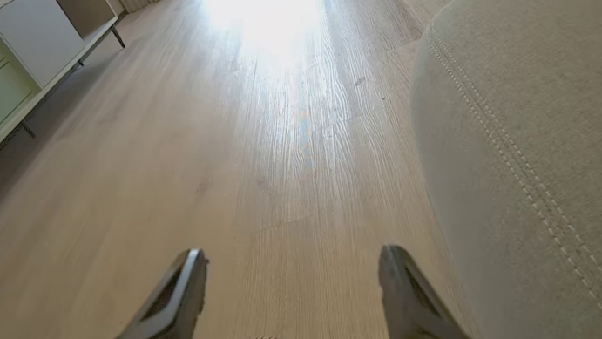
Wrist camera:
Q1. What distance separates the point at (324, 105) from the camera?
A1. I'd estimate 109.9 centimetres.

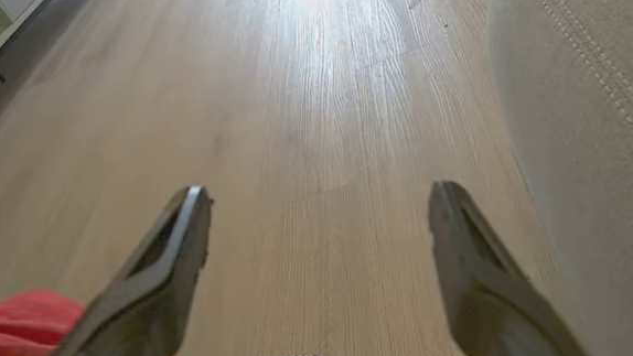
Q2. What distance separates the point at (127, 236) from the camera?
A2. I'd estimate 93.4 centimetres.

